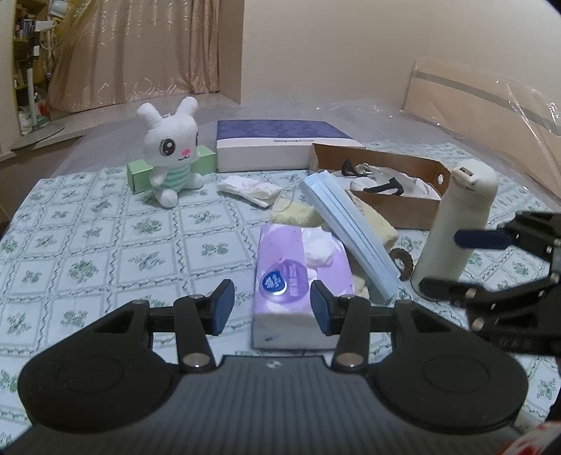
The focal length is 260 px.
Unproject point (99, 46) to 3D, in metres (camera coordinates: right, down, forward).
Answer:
(-1.282, -1.293, 1.261)

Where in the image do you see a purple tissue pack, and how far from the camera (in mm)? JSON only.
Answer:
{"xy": [298, 276], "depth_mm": 229}

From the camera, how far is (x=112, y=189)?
477 mm

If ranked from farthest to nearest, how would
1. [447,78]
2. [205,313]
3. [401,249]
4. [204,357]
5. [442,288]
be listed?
[447,78]
[401,249]
[442,288]
[205,313]
[204,357]

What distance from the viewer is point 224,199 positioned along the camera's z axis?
1.550 ft

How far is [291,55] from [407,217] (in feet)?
3.93

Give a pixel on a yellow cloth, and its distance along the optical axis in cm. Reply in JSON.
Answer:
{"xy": [372, 223], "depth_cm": 34.1}

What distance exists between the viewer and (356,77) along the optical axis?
4.567 feet

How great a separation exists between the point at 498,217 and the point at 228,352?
2.188 feet

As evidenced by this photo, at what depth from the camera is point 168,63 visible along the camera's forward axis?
5.171 feet

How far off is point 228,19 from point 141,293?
1640mm

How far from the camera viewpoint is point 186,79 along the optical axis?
1.69 metres

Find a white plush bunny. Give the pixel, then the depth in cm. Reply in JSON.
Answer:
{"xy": [171, 157], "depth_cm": 40.2}

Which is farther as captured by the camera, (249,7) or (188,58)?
(188,58)

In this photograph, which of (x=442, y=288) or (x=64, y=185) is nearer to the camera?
(x=442, y=288)

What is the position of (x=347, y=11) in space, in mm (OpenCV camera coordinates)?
(437, -1241, 1121)

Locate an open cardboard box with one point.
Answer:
(396, 181)

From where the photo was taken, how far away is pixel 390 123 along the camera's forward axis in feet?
3.72

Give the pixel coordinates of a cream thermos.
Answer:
[456,227]

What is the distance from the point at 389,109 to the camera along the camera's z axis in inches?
58.95

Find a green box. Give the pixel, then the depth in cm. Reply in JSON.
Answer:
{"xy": [136, 174], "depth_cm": 45.8}

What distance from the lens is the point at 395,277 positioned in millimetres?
301

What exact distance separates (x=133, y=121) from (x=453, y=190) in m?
1.17
